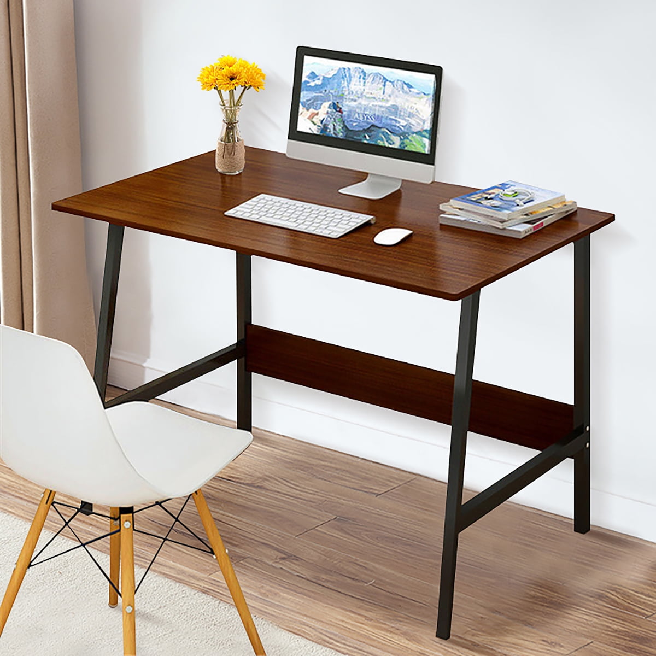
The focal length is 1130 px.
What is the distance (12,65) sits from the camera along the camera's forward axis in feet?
9.89

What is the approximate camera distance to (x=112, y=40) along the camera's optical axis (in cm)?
308

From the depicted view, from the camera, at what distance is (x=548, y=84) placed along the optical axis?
2457 mm

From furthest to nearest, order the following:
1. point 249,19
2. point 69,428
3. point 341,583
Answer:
point 249,19, point 341,583, point 69,428

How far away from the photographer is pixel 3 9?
2949 millimetres

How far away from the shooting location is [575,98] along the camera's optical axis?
2.43 meters

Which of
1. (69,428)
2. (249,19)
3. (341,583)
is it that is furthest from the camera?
(249,19)

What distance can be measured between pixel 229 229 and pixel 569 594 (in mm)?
1039

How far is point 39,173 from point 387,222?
118 cm

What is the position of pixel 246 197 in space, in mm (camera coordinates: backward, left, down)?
(-2461, 178, -285)

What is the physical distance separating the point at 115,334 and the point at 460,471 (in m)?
1.53

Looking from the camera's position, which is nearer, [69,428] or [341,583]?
[69,428]

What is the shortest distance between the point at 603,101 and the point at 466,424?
79 cm

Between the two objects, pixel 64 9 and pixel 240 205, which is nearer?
pixel 240 205

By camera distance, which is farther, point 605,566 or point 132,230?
point 132,230

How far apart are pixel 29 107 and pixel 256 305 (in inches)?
31.6

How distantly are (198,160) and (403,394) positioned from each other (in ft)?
2.50

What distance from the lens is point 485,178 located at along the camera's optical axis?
260cm

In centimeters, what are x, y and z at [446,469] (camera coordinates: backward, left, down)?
(-285, -30, 36)

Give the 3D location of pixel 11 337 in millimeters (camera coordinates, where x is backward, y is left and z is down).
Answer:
(-1660, 466, 13)

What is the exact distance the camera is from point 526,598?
7.71ft

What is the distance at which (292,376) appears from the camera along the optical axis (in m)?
2.87

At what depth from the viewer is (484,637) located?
221 cm
